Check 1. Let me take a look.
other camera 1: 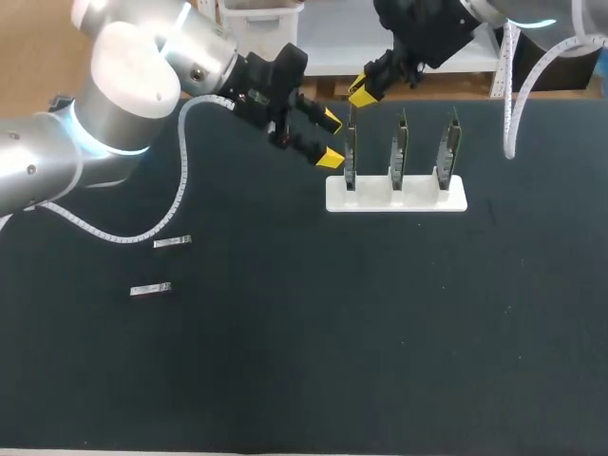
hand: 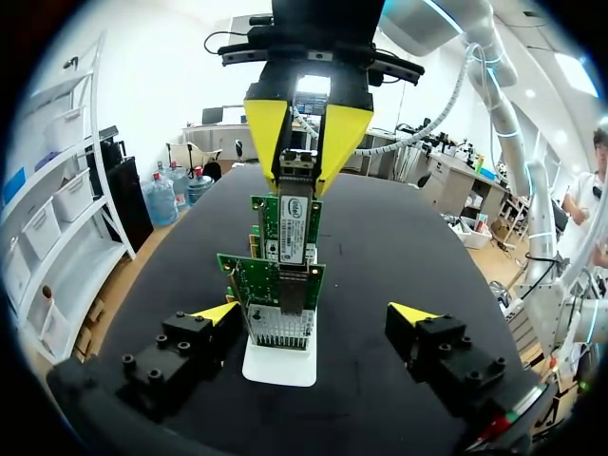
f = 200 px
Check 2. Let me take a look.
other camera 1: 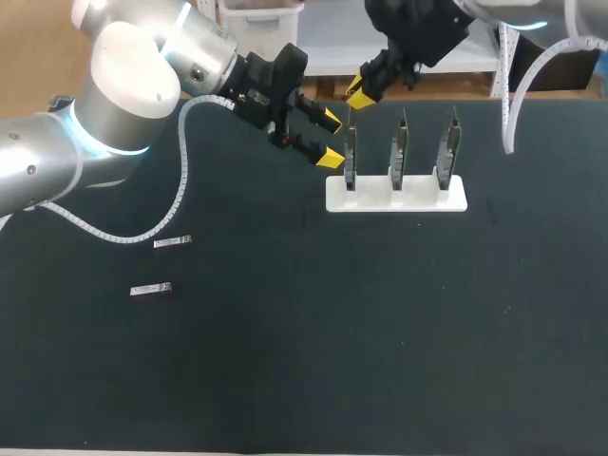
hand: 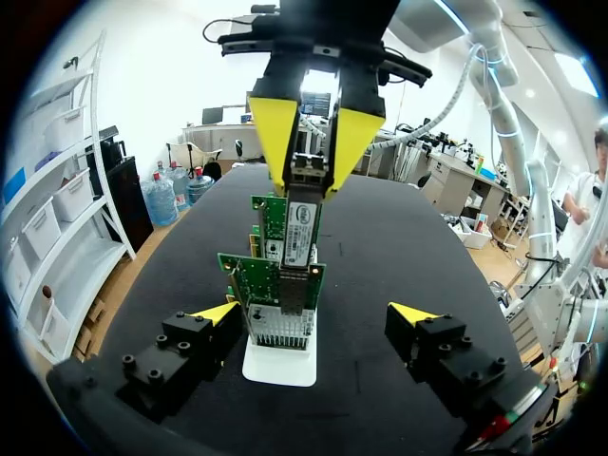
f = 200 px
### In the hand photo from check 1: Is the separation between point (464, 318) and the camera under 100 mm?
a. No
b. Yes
a

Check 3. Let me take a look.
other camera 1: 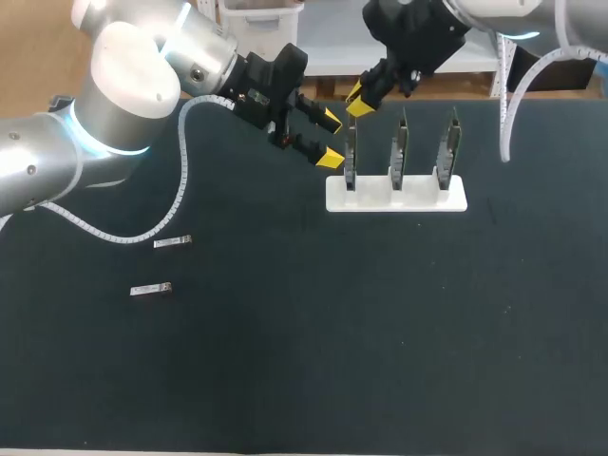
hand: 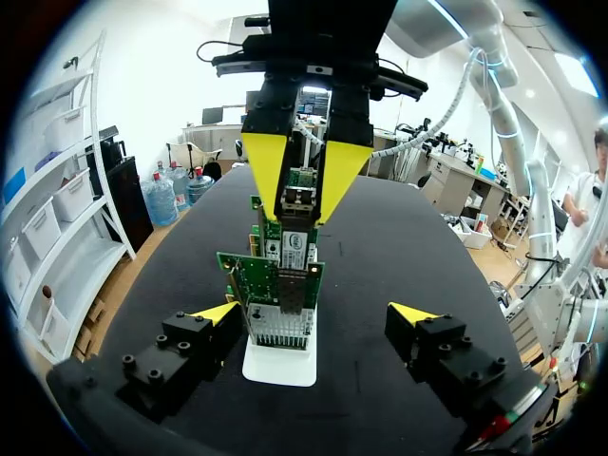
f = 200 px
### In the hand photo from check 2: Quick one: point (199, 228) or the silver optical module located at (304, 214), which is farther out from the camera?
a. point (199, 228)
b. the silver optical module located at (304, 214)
a

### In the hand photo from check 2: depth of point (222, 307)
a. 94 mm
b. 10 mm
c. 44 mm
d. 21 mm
a

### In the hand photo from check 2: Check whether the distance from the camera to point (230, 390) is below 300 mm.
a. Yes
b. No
a

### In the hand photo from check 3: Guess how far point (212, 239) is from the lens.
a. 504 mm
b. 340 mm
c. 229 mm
b

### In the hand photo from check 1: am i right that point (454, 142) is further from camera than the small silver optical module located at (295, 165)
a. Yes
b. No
a

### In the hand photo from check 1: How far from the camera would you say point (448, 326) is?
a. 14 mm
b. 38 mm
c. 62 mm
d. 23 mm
c

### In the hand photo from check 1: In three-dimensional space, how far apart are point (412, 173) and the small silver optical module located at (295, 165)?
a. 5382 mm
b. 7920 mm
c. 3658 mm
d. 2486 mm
d

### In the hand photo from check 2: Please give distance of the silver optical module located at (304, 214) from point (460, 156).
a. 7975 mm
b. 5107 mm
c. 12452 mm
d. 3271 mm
d

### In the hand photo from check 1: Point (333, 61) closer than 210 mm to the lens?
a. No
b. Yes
b

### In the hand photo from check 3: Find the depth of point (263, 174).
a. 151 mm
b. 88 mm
b

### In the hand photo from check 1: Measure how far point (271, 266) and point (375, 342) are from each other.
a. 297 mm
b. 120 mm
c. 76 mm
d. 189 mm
d

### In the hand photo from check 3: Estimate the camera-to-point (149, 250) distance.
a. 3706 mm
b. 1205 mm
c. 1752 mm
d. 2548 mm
b

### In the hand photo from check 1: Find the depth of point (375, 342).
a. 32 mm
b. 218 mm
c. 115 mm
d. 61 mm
b

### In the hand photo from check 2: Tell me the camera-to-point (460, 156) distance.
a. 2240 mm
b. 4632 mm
a

